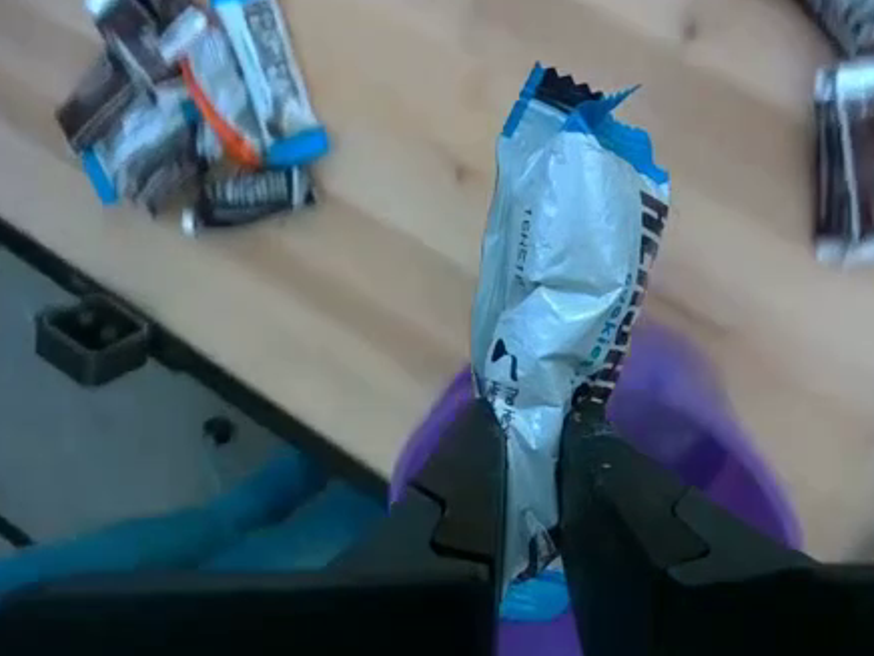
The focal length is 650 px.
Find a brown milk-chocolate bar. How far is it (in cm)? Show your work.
Position in the image: (858, 85)
Opposite edges: (851, 264), (860, 59)
Apparent size = sqrt((860 - 851)^2 + (264 - 59)^2) = 205 px
Physical size: about 7.9 cm
Depth = focal length * physical size / apparent size = 650 * 7.9 / 205 = 25.0 cm
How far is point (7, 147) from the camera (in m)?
0.41
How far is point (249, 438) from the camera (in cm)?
150.5
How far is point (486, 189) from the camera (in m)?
0.32
